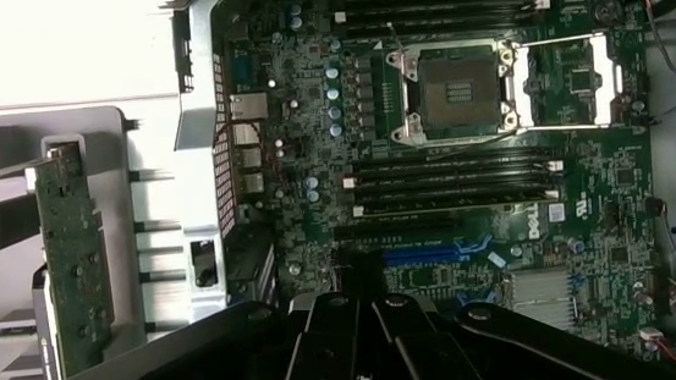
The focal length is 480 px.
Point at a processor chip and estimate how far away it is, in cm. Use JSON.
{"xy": [460, 87], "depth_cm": 35.0}
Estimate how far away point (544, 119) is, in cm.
35.3
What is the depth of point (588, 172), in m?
0.355
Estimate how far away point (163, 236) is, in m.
0.370
